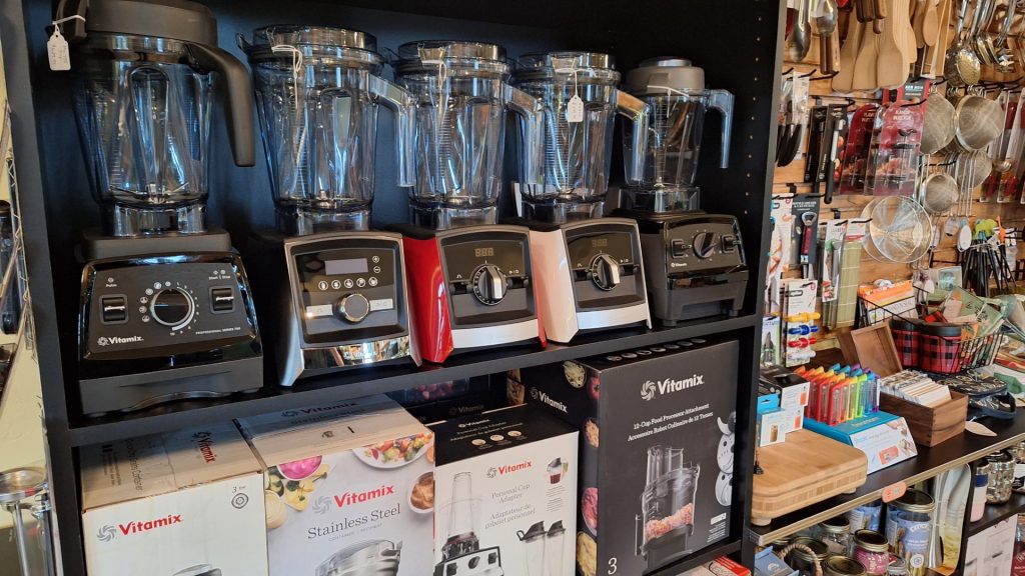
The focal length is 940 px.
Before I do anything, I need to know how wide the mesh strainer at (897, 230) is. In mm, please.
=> Approximately 167 mm.
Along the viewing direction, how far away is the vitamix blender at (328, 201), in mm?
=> The camera is 1168 mm from the vitamix blender at (328, 201).
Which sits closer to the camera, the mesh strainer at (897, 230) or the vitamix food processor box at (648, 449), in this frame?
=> The vitamix food processor box, by the look of it.
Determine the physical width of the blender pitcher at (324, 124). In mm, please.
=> I'd say 185 mm.
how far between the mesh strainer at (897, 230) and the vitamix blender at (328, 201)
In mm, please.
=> I get 1539 mm.
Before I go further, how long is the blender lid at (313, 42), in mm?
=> It's 156 mm long.
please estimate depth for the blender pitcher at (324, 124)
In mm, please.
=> The blender pitcher at (324, 124) sits about 1162 mm away.
